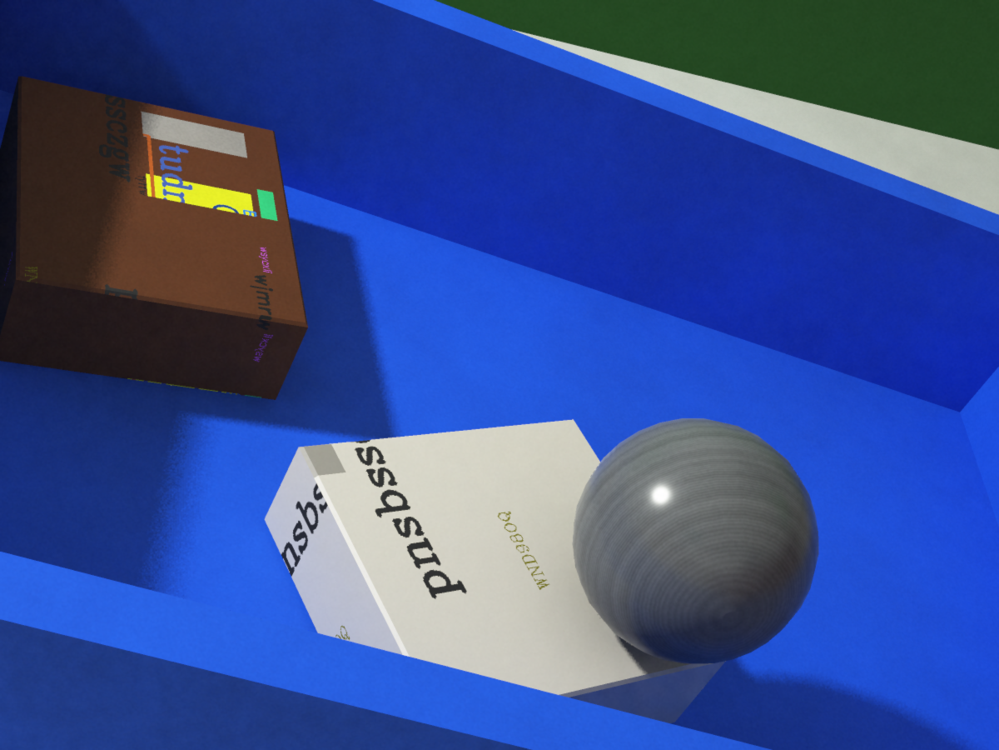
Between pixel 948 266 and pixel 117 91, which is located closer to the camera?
pixel 117 91

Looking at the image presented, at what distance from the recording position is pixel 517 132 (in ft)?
1.578

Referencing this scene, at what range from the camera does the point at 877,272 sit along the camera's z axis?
0.519 m

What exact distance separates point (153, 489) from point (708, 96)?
0.368 meters

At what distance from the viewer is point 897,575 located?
47.8 centimetres

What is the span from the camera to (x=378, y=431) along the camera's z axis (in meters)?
0.430

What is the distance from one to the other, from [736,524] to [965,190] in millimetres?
424

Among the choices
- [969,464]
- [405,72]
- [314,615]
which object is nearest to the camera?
[314,615]

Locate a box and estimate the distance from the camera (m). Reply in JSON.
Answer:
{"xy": [145, 244], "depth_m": 0.400}

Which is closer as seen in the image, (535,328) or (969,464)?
(535,328)

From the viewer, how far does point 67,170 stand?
408 mm

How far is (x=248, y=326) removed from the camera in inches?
15.72

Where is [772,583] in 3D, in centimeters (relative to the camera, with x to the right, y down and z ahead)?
(5.9, 4.5, 33.7)

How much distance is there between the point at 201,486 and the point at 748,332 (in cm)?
22.2

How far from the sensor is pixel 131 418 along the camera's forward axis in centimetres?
39.6

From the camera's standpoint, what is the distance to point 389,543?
1.182 ft

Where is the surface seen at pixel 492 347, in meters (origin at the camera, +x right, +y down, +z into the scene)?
(-0.002, -0.009, 0.477)

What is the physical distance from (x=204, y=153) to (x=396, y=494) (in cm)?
12.7
